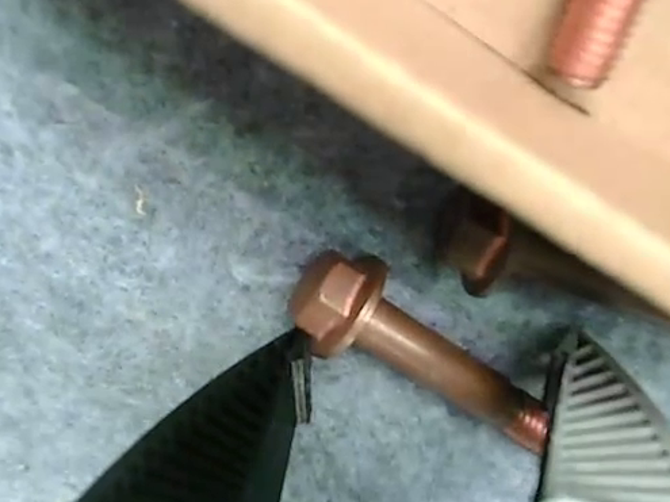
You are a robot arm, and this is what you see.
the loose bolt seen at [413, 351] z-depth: 108 mm
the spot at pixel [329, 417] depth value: 126 mm
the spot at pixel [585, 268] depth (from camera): 92 mm
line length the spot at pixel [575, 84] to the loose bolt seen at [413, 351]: 51 mm
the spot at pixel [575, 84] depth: 84 mm
